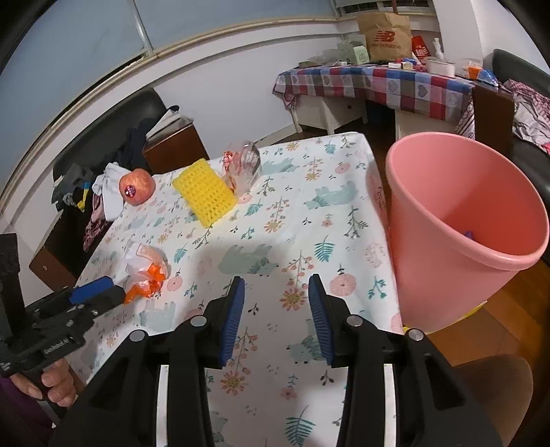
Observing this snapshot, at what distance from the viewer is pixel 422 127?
0.76 metres

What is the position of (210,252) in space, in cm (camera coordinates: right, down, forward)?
(-7.6, 3.0, 23.6)

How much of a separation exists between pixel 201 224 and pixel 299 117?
1.53 meters

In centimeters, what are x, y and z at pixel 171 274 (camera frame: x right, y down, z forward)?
(-12.6, 5.9, 22.8)

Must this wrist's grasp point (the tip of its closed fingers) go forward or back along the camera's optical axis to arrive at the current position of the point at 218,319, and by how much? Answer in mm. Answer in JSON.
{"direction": "back", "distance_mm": 48}

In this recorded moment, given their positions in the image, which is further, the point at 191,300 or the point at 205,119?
the point at 205,119

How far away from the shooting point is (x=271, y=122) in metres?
1.51

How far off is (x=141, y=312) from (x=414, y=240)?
297 millimetres

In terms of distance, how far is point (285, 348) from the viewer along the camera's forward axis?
13.9 centimetres

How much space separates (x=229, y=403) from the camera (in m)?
0.11

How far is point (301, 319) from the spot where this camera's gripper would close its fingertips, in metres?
0.05

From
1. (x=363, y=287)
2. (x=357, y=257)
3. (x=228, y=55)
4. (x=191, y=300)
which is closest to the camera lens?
(x=363, y=287)

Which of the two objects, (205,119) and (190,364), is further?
(205,119)

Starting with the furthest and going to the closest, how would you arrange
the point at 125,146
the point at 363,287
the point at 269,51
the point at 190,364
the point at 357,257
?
the point at 269,51 → the point at 125,146 → the point at 357,257 → the point at 363,287 → the point at 190,364

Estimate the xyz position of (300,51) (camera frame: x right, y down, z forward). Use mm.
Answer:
(194, -1393, 1256)

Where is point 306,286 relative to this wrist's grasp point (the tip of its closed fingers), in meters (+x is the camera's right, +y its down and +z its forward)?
(0.025, 0.014, 0.043)

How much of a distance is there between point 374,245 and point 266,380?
14.0 cm

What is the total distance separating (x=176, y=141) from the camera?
1.805ft

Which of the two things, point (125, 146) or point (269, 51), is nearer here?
point (125, 146)

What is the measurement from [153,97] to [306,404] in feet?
4.24

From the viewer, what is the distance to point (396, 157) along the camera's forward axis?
20.4 cm

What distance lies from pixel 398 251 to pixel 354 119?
1.54m

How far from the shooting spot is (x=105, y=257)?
0.30 m

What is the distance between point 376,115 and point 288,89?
72.8 cm

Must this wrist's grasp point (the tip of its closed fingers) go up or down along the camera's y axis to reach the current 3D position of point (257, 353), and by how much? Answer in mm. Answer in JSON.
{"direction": "down", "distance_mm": 61}

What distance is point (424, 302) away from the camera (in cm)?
19.1

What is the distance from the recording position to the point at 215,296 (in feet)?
0.63
